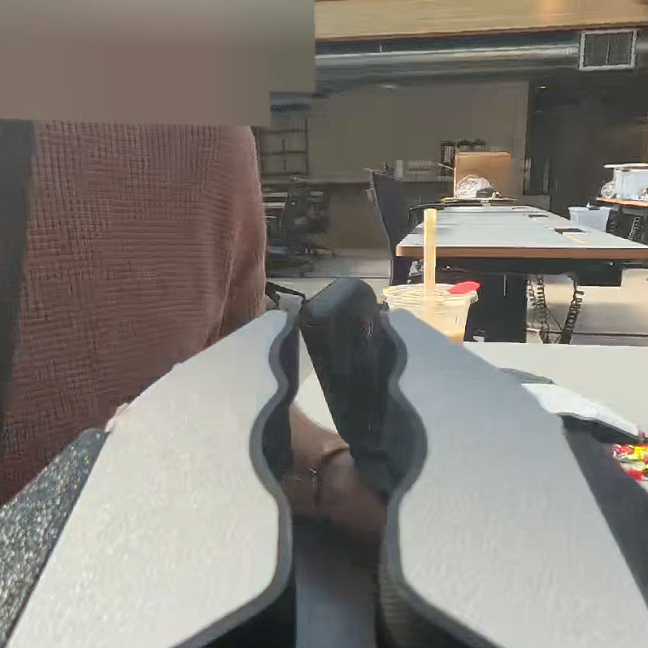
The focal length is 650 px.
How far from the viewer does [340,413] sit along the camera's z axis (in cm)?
37.3

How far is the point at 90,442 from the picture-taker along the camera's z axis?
3.58 inches

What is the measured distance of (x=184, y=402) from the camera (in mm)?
99

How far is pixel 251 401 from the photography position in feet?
0.325

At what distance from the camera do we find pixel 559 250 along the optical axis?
2.000 metres

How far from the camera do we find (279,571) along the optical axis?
0.071 meters

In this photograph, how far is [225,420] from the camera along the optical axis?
0.095 m

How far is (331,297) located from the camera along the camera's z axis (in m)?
0.339
